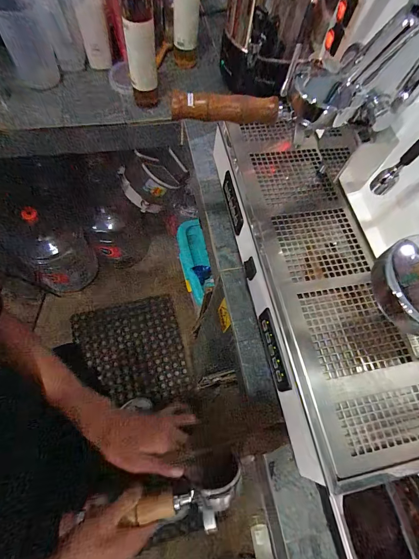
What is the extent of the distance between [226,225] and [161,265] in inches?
40.08

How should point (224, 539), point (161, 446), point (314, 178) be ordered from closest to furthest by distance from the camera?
point (161, 446)
point (314, 178)
point (224, 539)

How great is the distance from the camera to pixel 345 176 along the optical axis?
462 millimetres

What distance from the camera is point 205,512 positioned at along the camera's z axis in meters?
0.375

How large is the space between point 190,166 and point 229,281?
31.97 inches

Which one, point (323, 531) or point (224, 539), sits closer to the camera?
point (323, 531)

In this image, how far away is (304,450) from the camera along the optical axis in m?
0.408

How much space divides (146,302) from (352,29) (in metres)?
1.365

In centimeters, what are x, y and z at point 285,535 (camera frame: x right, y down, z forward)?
(11.3, 38.1, 44.1)

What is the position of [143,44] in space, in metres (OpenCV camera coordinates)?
(-0.156, -0.549, 0.697)

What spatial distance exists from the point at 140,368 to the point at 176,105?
1285mm

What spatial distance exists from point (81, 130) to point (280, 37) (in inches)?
21.88

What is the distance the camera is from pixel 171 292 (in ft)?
5.266

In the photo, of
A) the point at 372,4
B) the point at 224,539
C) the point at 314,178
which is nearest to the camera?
the point at 372,4

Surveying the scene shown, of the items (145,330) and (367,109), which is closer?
(367,109)

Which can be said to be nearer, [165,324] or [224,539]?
[224,539]

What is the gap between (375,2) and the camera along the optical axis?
0.419 m

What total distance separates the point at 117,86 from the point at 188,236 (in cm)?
65.2

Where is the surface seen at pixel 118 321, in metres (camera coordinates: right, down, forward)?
(-0.476, 0.222, 1.538)

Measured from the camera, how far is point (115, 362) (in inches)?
56.76

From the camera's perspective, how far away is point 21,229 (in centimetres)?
111.7

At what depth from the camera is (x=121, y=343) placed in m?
1.489

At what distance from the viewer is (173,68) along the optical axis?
35.29 inches
